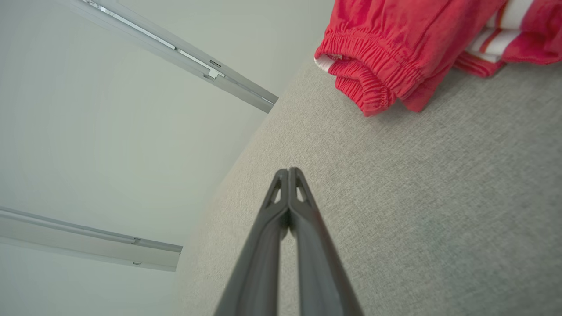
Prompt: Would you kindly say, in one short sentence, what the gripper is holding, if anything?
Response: The gripper does not appear to be holding anything.

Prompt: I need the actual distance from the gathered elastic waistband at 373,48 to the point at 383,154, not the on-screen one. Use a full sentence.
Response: The distance from the gathered elastic waistband at 373,48 to the point at 383,154 is 7.6 cm.

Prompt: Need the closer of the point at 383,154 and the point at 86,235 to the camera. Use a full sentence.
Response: When the point at 383,154 and the point at 86,235 are compared by distance to the camera, the closer is the point at 383,154.

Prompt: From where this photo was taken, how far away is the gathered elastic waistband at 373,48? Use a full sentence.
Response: The gathered elastic waistband at 373,48 appears at a camera distance of 14.8 cm.

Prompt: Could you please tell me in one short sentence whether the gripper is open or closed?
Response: The gripper is closed, with its fingertips together.

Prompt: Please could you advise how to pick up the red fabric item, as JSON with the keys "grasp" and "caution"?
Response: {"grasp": "Pinch a raised fold of the gathered fabric and lift slowly", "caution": "The fabric is soft and may unfold as it is lifted"}

